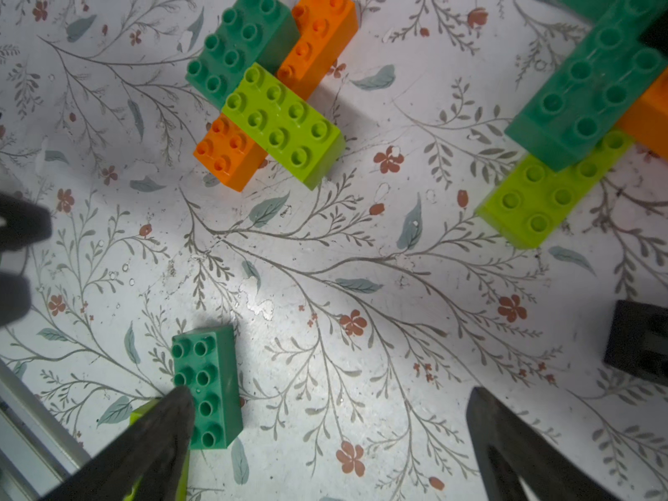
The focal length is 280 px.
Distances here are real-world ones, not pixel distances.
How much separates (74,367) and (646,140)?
0.375 m

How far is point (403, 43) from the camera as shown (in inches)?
6.91

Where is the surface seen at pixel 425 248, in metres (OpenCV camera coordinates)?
(0.054, -0.001, 0.167)

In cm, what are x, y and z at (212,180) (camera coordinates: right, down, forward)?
(-8.7, -4.7, 19.8)

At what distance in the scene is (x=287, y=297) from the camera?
183 mm

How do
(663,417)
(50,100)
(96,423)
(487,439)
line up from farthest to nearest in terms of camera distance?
1. (50,100)
2. (96,423)
3. (663,417)
4. (487,439)

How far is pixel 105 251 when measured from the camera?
213 millimetres

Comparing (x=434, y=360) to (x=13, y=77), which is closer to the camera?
(x=434, y=360)

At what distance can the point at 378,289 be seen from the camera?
0.563 feet

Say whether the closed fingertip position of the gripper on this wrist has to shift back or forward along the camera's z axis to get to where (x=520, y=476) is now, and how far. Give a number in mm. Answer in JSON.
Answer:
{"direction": "back", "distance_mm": 24}

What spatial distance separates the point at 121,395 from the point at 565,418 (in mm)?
283

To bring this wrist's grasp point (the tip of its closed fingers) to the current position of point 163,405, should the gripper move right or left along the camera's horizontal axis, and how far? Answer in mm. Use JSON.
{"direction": "left", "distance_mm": 50}

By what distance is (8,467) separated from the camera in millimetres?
221

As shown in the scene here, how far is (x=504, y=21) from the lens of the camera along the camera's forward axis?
0.538 ft

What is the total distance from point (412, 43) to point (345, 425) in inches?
8.84

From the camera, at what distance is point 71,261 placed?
0.720ft

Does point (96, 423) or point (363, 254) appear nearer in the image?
point (363, 254)

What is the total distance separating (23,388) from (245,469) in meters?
0.197

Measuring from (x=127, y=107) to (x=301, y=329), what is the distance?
0.210 meters

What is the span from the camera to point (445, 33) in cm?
17.1

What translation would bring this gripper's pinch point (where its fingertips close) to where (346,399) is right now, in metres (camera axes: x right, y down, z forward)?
(0.008, 0.036, 0.077)

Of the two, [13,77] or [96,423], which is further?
[13,77]

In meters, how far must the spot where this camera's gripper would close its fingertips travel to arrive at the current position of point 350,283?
0.085

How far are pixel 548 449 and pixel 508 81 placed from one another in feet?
0.567

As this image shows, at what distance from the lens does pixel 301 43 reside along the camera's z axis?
0.165 meters

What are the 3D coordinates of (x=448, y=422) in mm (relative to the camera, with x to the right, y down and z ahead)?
(65, 91, 161)

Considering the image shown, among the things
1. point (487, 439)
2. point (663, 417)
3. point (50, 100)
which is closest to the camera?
point (487, 439)
